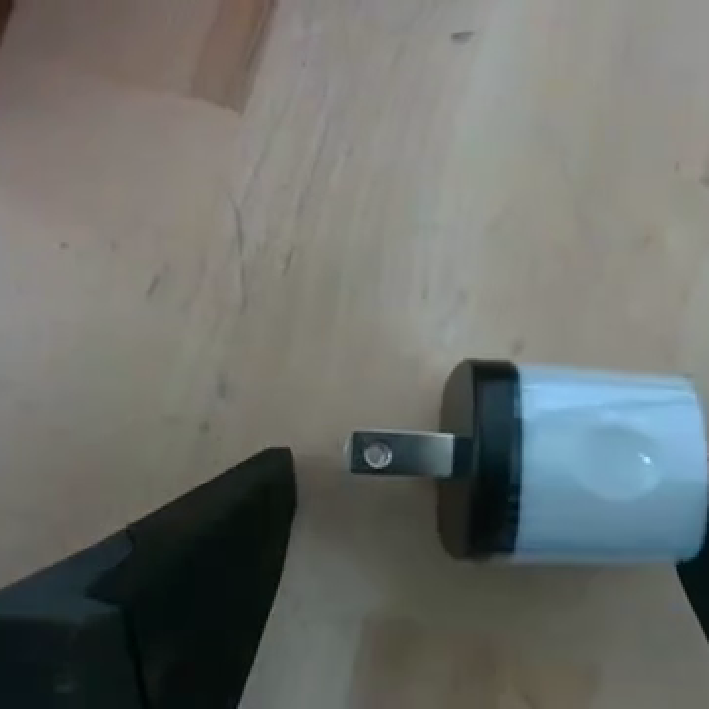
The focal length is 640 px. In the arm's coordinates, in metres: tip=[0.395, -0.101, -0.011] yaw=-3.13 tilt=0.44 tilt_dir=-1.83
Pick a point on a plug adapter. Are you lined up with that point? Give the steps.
Plug adapter: pixel (576, 489)
Spot straight below the gripper: (480, 471)
Offset right in the picture ≈ 0.009 m
Offset up in the picture ≈ -0.001 m
Picture right, in the arm's axes = (cos(yaw), sin(yaw)) = (cos(-3.13), sin(-3.13)) = (-1.000, -0.012)
Picture up, in the arm's axes = (-sin(yaw), cos(yaw)) = (0.012, -1.000)
Move = offset right × picture right + offset up × picture up = 0.009 × (-1.000, -0.012) + (-0.001) × (0.012, -1.000) = (-0.009, 0.001) m
Goal = tip + move = (0.395, -0.101) + (-0.009, 0.001) = (0.386, -0.100) m
Length of the move = √((-0.009)² + 0.001²) = 0.009 m
Lined up (within 0.02 m)? 0.009 < 0.02, so yes
